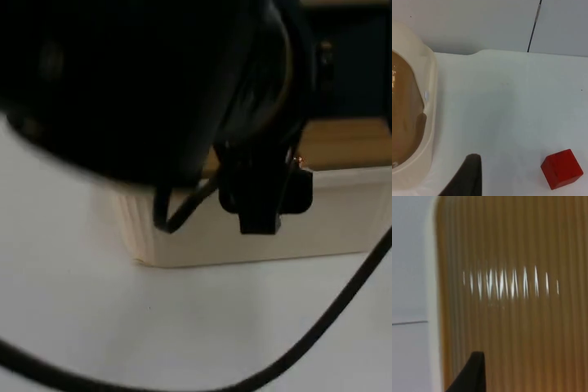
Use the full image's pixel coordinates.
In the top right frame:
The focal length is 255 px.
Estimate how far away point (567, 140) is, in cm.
54.5
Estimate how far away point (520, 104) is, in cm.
59.1
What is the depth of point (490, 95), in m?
0.601
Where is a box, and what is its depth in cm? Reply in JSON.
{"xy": [430, 120], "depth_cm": 39.0}
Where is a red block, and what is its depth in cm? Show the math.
Position in the image: (561, 168)
Edge pixels: (545, 176), (577, 161)
Apparent span = sqrt((577 - 545)^2 + (176 - 161)^2) = 35 px
True span ≈ 6.7 cm
Distance from the camera = focal length * true span / apparent span = 255 * 6.7 / 35 = 48.8 cm
